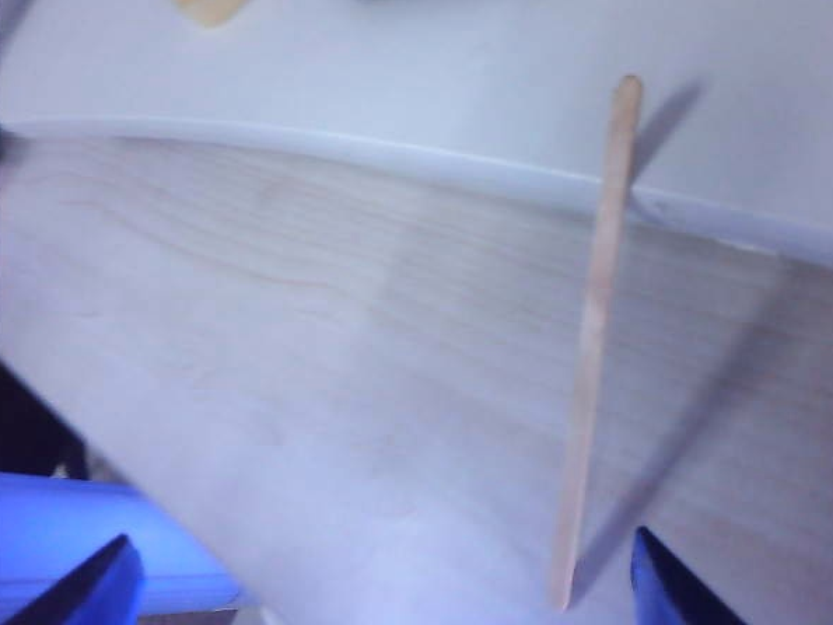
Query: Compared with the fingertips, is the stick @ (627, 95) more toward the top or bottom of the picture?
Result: top
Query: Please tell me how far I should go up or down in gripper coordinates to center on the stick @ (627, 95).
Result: up: 43 mm
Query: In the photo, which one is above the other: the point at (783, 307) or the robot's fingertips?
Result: the point at (783, 307)
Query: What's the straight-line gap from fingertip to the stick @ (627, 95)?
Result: 107 mm
